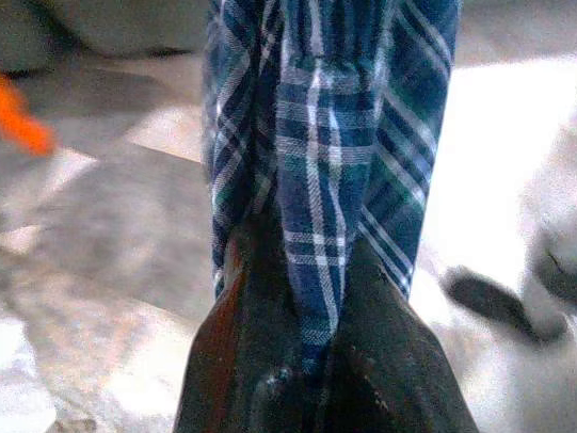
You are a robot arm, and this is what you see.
In this image, the depth of pixel x=561, y=197 is roughly 79 cm.
Of pixel x=531, y=176 and pixel x=267, y=279, the more remote from the camera is pixel x=531, y=176.
Measured from the camera, pixel x=321, y=412 is 7 cm away.
In the real scene, pixel x=561, y=197 and pixel x=267, y=279 are separated by 88 cm, point to point.
